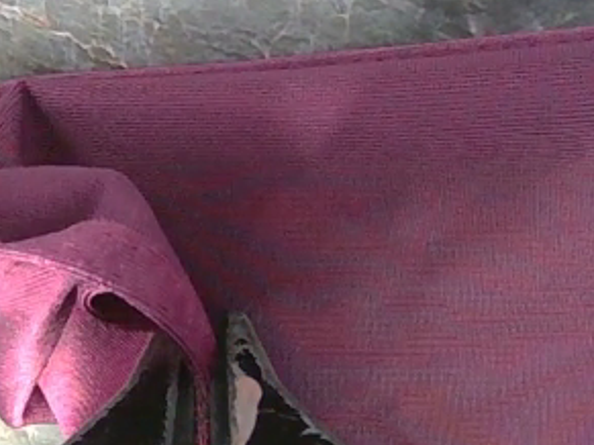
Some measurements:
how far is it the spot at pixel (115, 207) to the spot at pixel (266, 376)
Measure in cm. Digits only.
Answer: 3.7
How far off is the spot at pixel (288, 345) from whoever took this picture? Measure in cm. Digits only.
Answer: 16.0
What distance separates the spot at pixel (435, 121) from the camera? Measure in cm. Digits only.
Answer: 13.1
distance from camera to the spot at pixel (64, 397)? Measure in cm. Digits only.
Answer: 14.6
